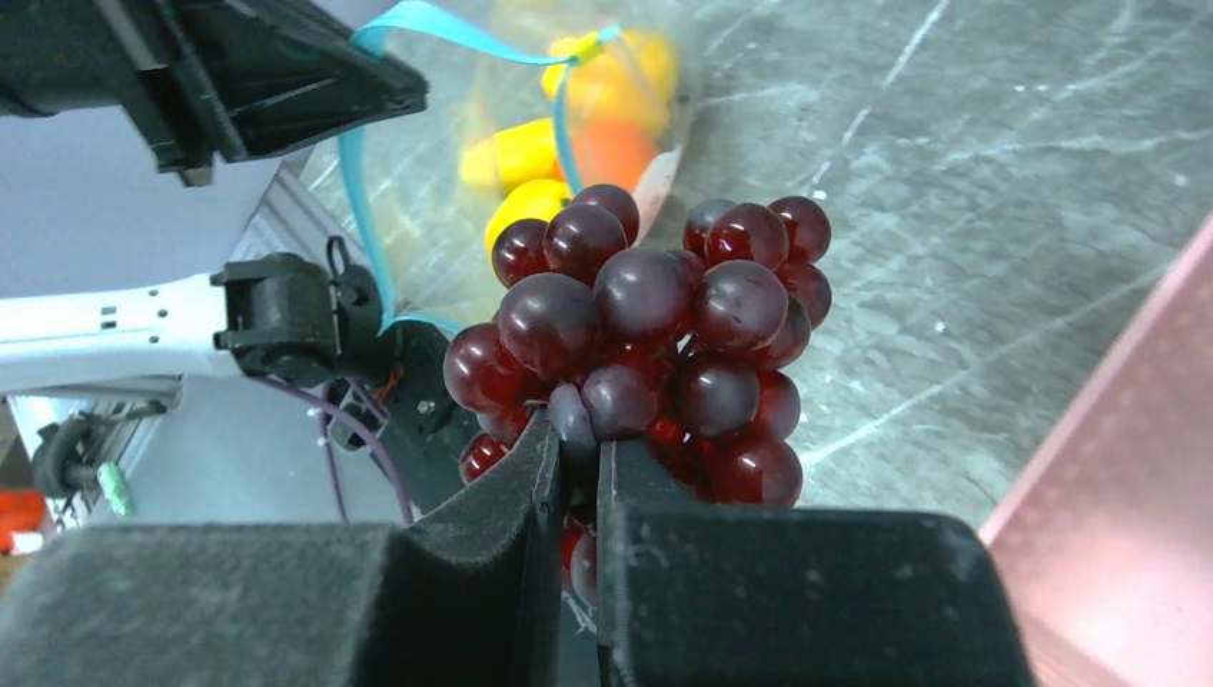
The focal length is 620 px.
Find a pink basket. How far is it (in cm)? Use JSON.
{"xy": [1097, 533], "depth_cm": 30.1}
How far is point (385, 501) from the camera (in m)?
0.533
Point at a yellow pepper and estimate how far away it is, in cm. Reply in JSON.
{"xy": [621, 86], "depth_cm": 40.1}
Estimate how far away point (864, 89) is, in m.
0.396
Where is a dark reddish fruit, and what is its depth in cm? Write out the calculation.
Pixel: (801, 215)
Opposite edges: (792, 196), (816, 260)
Size in pixels = sqrt((816 - 792)^2 + (260 - 196)^2) = 68 px
True size: about 1.8 cm
Depth = focal length * true size / size in pixels = 620 * 1.8 / 68 = 16.4 cm
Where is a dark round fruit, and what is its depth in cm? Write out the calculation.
Pixel: (738, 308)
Opposite edges: (693, 307), (787, 307)
Size in pixels = 787 - 693 = 94 px
True size: about 1.9 cm
Depth = focal length * true size / size in pixels = 620 * 1.9 / 94 = 12.5 cm
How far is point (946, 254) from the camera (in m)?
0.357
